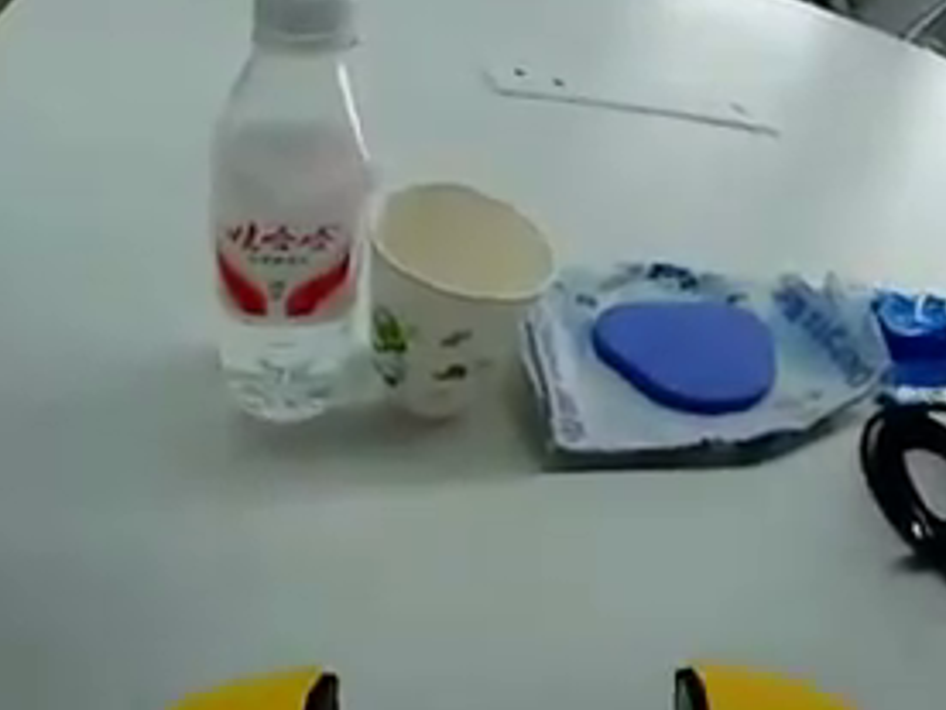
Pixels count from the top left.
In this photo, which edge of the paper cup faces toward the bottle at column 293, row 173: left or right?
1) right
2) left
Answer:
2) left
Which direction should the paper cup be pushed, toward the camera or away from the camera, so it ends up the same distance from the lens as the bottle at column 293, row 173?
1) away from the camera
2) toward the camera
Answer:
2) toward the camera
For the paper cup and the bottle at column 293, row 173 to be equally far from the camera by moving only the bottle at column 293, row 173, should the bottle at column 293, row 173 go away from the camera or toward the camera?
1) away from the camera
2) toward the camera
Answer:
1) away from the camera
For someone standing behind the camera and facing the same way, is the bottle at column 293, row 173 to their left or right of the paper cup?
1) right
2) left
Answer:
2) left
